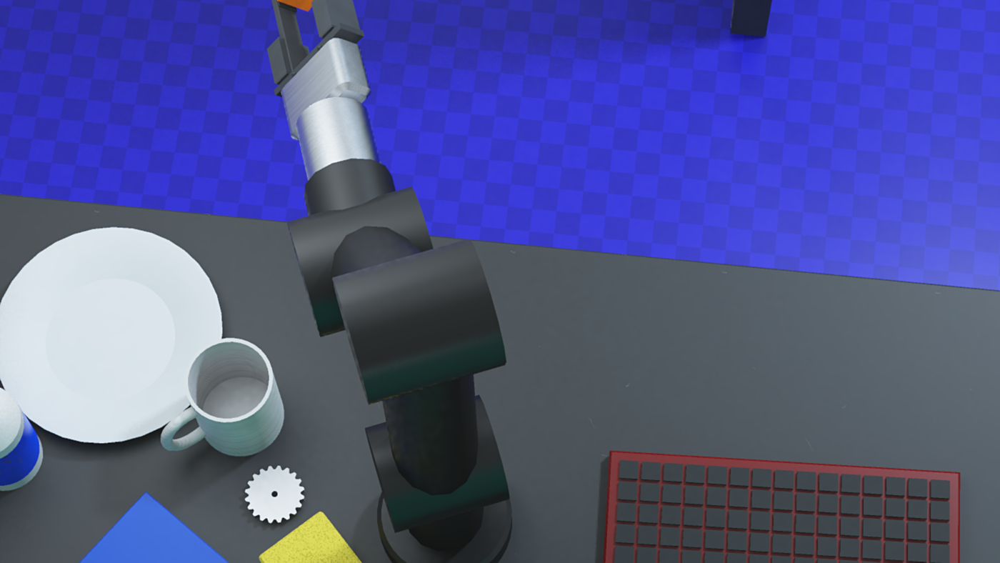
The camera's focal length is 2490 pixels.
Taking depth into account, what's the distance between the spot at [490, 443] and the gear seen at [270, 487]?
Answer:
29 cm
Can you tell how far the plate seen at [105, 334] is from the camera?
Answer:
220 cm
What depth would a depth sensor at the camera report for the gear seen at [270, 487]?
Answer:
214 cm
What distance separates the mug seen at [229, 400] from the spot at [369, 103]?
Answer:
98 cm
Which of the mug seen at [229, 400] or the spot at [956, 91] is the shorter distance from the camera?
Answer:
The mug seen at [229, 400]
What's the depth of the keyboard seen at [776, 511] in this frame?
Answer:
212 cm
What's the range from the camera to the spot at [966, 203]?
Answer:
303 cm
